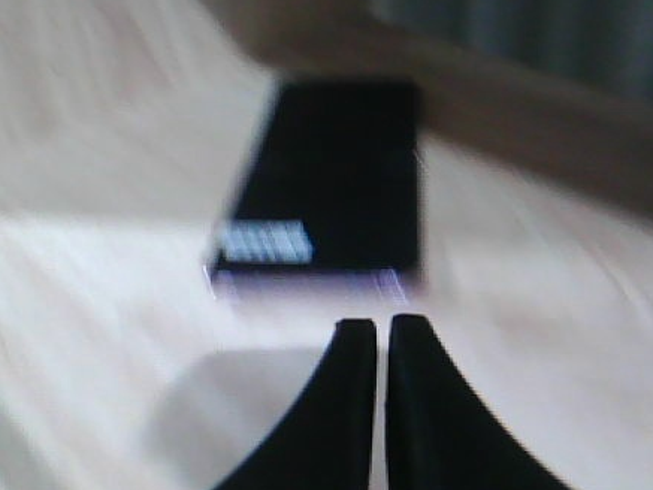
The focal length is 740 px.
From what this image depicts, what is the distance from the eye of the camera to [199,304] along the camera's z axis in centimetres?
28.0

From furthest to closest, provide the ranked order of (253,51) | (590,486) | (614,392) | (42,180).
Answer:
(253,51) → (42,180) → (614,392) → (590,486)

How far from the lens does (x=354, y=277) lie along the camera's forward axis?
0.900 ft

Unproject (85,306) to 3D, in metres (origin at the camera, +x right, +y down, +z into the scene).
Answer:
(-0.088, 0.023, 0.285)

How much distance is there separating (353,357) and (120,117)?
1.064ft

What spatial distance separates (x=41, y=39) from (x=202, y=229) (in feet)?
0.400

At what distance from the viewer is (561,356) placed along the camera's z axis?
0.240 m

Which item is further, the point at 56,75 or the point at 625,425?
the point at 56,75

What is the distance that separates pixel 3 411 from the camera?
249 mm

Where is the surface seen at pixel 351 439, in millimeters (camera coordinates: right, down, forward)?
(3, 21, 81)

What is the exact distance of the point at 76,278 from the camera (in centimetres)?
29.8

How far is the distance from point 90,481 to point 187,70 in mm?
248

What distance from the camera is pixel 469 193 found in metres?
0.317

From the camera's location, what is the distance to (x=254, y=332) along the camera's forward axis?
0.870ft

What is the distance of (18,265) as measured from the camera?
308 millimetres

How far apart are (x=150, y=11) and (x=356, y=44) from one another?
0.448 ft

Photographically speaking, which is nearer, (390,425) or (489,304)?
(390,425)

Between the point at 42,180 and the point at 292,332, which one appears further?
the point at 42,180

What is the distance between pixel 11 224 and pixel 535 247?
0.221 metres

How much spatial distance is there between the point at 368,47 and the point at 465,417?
40.0 centimetres

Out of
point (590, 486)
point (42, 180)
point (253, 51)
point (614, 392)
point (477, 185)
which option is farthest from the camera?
point (253, 51)

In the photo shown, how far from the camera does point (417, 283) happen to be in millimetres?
272

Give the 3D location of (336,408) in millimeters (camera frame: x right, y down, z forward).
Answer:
(1, 19, 88)
